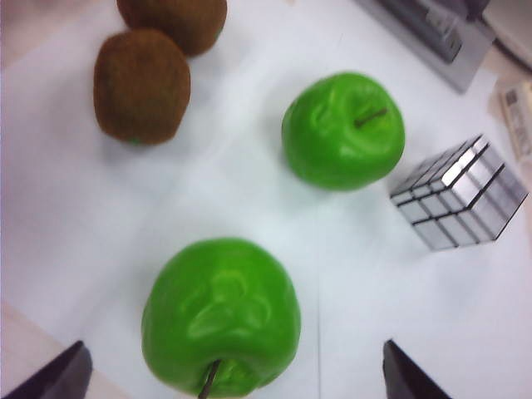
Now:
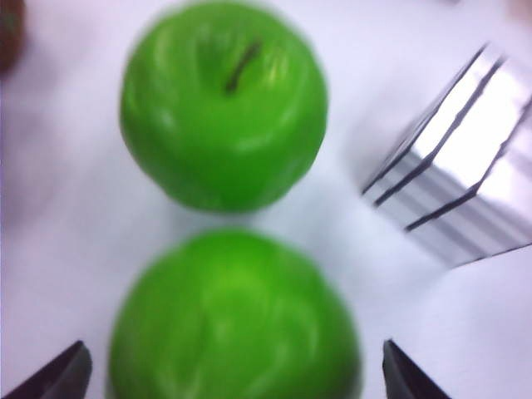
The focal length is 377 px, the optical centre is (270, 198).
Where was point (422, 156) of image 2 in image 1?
[446, 184]
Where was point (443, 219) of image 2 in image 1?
[441, 220]
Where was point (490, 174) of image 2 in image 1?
[475, 201]
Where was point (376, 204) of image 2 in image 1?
[398, 205]
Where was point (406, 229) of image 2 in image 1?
[412, 224]
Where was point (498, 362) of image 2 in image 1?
[445, 310]
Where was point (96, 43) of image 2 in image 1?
[248, 56]
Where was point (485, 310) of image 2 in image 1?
[443, 280]
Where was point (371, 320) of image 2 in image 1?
[383, 271]
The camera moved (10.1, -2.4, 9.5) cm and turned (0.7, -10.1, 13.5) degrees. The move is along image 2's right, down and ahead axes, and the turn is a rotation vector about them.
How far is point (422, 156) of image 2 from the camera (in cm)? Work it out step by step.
Match in image 1: (446, 184)
Lens distortion: small
Corrected for the turn = (446, 184) rotated by (-0.7, 10.1, -13.5) degrees = (525, 134)
Shift in x = 525 − 422 = 103 px
Pixels from centre = 525 − 270 = 255 px
Depth = (focal length × move right − pixels from centre × move ahead) ÷ shift = (377 × 10.1 − 255 × 9.5) ÷ 103 = (3807.7 − 2422.5) ÷ 103 = 1385.2 ÷ 103 = 13.4 cm
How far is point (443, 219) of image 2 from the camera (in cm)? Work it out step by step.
Match in image 1: (441, 220)
Lens distortion: small
Corrected for the turn = (441, 220) rotated by (-0.7, 10.1, -13.5) degrees = (530, 174)
Shift in x = 530 − 443 = 87 px
Pixels from centre = 530 − 270 = 260 px
Depth = (focal length × move right − pixels from centre × move ahead) ÷ shift = (377 × 10.1 − 260 × 9.5) ÷ 87 = (3807.7 − 2470) ÷ 87 = 1337.7 ÷ 87 = 15.4 cm
